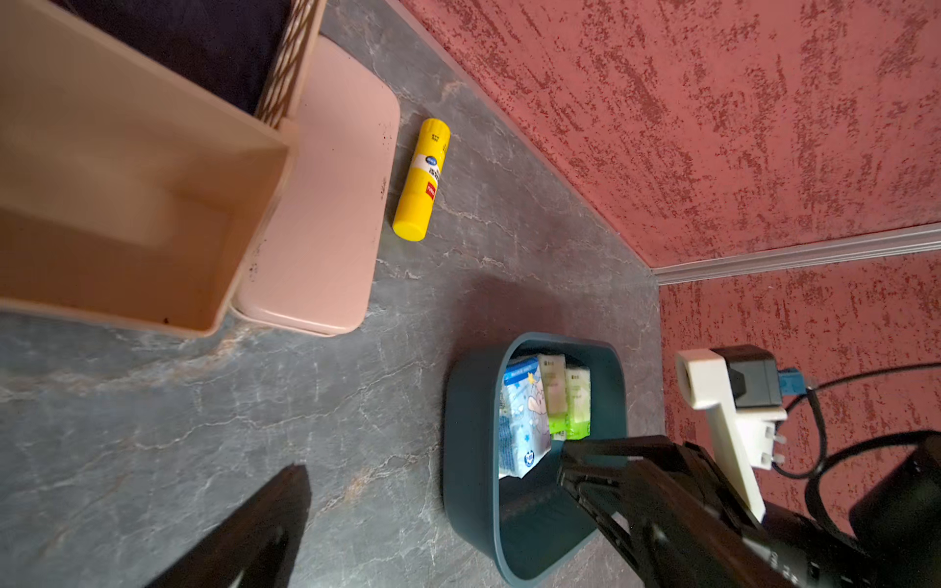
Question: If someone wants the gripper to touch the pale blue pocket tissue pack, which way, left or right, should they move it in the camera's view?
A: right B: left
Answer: A: right

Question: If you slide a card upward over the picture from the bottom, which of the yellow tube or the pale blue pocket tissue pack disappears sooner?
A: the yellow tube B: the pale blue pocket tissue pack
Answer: B: the pale blue pocket tissue pack

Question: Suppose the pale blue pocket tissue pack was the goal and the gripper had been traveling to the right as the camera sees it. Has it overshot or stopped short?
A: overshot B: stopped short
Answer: B: stopped short

